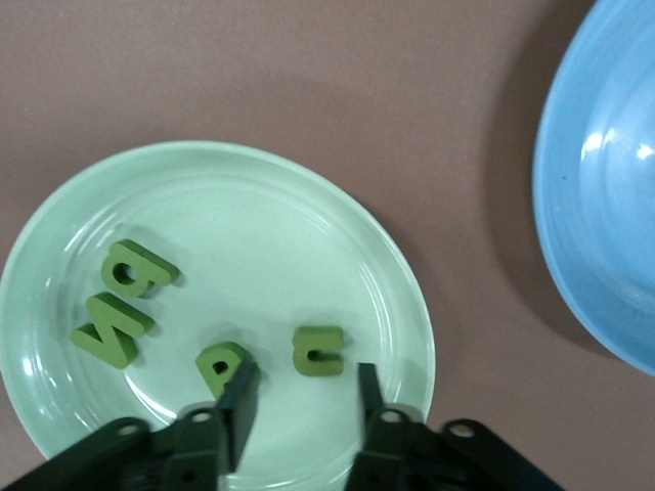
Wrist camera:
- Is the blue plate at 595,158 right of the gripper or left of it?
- right
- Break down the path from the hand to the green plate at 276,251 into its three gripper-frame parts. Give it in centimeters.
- left by 1.5 centimeters, then up by 6.0 centimeters, then forward by 2.6 centimeters
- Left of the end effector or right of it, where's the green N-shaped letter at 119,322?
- left
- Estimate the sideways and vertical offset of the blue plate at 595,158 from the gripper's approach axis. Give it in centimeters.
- right by 12.0 centimeters, then up by 10.0 centimeters
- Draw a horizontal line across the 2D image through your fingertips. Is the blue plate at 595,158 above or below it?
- above
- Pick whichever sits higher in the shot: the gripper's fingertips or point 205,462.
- the gripper's fingertips
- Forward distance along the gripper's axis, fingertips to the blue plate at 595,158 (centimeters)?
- 0.8 centimeters
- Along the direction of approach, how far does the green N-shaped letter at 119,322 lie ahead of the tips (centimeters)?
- 2.9 centimeters
